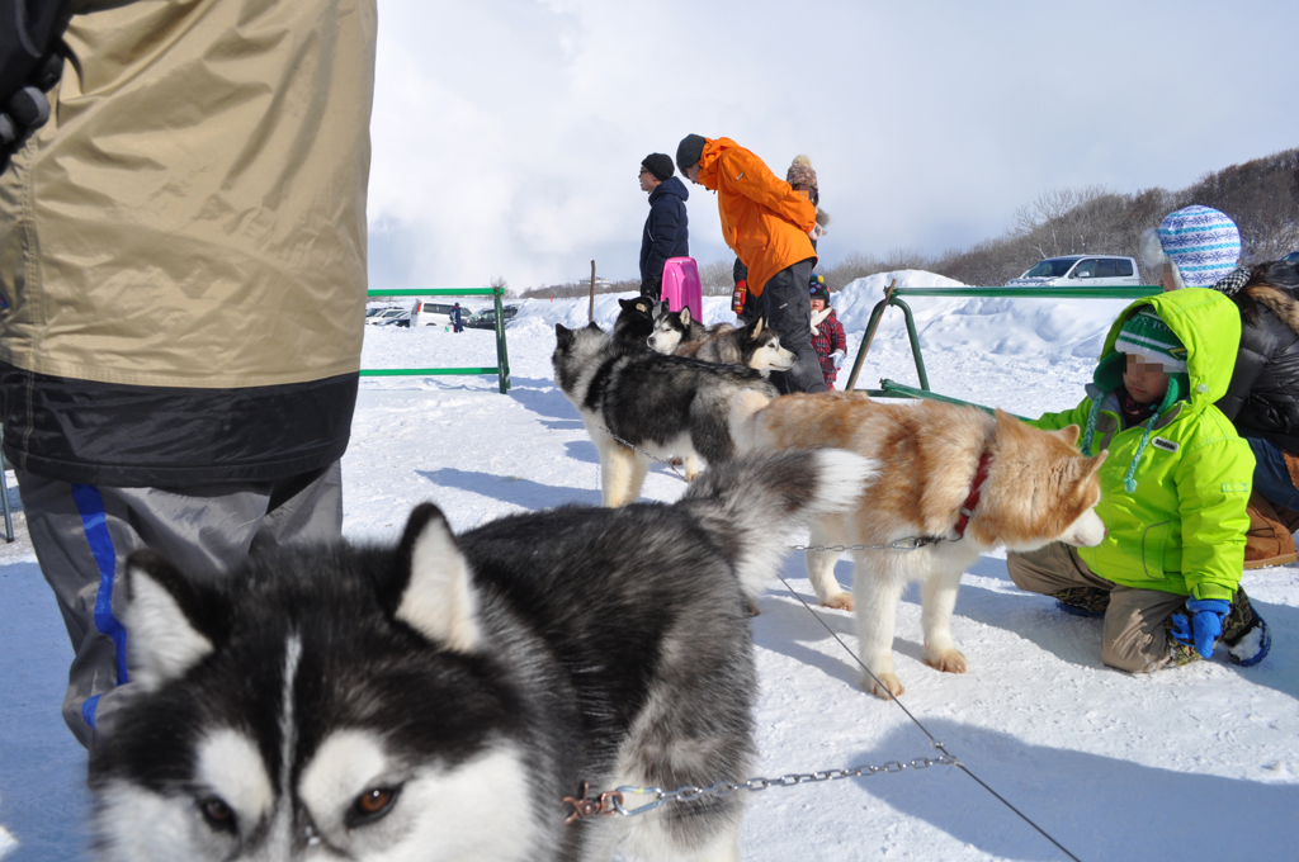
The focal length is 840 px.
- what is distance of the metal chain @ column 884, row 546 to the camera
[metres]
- 1.87 metres
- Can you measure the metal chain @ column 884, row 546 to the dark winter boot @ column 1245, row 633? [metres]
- 0.88 metres
